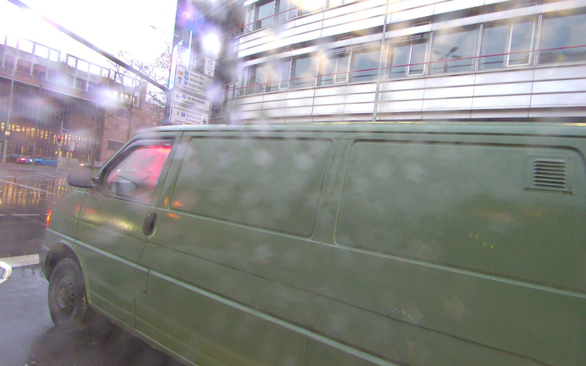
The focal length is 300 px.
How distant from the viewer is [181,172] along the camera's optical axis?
2.09 metres

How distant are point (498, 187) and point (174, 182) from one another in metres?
1.88

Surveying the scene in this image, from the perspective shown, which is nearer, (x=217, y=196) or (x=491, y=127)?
(x=491, y=127)

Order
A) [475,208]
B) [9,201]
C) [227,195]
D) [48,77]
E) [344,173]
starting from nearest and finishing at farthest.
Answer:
[475,208]
[344,173]
[227,195]
[9,201]
[48,77]

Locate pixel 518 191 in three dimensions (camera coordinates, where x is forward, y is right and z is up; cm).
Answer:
(106, 79, 0)

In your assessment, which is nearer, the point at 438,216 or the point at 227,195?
the point at 438,216

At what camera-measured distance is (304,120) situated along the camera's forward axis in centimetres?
170

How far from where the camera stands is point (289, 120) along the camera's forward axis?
176 centimetres

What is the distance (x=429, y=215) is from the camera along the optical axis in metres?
1.17

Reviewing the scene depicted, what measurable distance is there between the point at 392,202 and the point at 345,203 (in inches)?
12.0

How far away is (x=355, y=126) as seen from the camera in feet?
5.25

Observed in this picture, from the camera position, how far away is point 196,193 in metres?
1.98

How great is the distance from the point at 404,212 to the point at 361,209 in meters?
0.28

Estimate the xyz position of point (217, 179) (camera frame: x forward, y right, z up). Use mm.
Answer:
(1951, -495, 75)

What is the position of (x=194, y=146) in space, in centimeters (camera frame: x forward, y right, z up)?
(212, -70, 30)

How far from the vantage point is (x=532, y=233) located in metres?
1.10

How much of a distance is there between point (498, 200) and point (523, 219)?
95mm

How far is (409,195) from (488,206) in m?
0.30

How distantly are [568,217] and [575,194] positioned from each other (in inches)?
4.3

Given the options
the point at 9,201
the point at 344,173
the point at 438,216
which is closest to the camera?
the point at 438,216

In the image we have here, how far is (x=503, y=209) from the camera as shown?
1093 mm

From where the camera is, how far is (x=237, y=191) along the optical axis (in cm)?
165

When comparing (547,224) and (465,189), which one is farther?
(465,189)
